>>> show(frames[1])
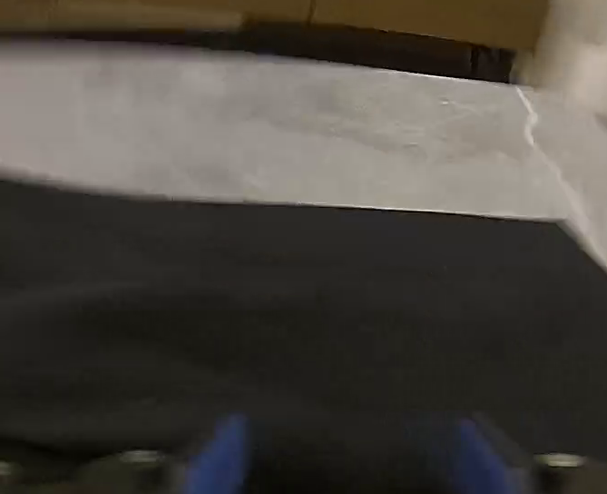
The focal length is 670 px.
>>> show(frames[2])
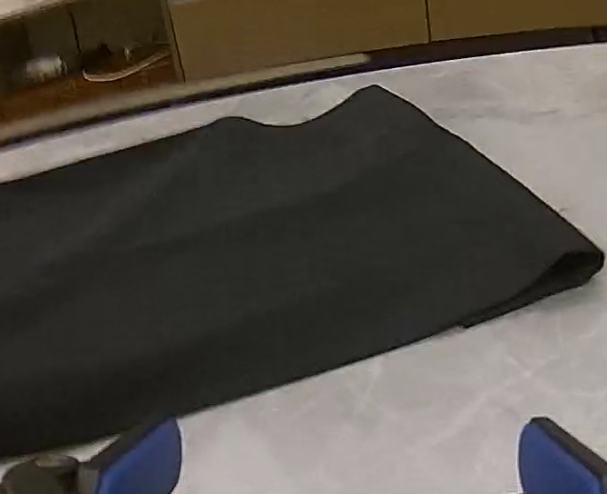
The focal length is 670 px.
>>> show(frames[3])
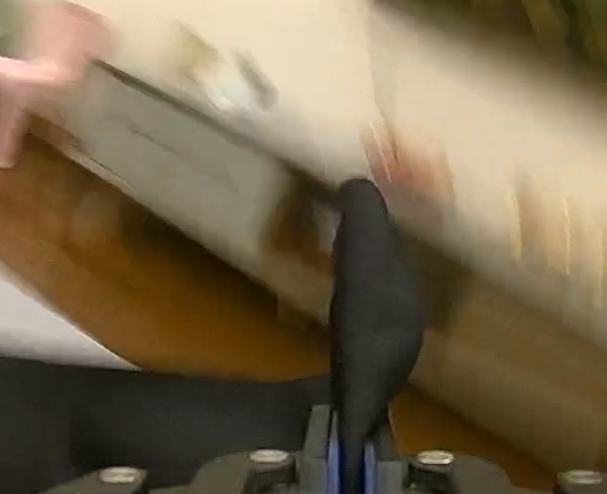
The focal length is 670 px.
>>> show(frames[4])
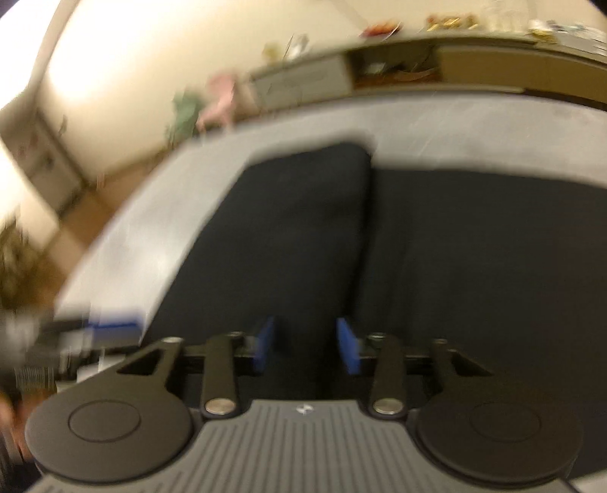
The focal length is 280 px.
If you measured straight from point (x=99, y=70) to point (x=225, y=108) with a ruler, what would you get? The direct distance between point (x=99, y=70) and point (x=225, y=108) works out to 183.6 cm.
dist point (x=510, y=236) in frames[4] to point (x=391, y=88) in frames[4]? The 3D distance between point (x=510, y=236) in frames[4] and point (x=391, y=88) in frames[4] comes to 147.0 cm.
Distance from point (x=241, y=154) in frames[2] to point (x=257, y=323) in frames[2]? A straight line from point (x=257, y=323) in frames[2] to point (x=241, y=154) in frames[2] would be 16.6 cm long.
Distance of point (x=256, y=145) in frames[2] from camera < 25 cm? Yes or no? No.
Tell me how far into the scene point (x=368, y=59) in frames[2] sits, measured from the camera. The distance from the camera to point (x=368, y=59) in frames[2] is 167.9 cm.
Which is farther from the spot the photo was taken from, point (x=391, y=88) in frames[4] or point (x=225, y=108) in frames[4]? Between point (x=391, y=88) in frames[4] and point (x=225, y=108) in frames[4], the more distant from the lens is point (x=225, y=108) in frames[4].
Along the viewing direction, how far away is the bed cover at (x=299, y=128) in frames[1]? Relative to the camera, the bed cover at (x=299, y=128) in frames[1] sits at a depth of 46.9 cm.
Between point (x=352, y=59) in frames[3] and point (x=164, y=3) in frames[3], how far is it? The real-world distance between point (x=164, y=3) in frames[3] and point (x=352, y=59) in frames[3] is approximately 70.5 cm.
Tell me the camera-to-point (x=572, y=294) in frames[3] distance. Looking through the camera, point (x=572, y=294) in frames[3] is about 149.9 cm away.
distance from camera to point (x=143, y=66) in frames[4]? Point (x=143, y=66) in frames[4] appears at a camera distance of 195.9 cm.
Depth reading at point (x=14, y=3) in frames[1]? Point (x=14, y=3) in frames[1] appears at a camera distance of 144.9 cm.
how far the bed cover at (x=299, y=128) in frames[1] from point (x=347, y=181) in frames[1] The direct distance between the bed cover at (x=299, y=128) in frames[1] and point (x=347, y=181) in frames[1] works out to 7.0 cm.
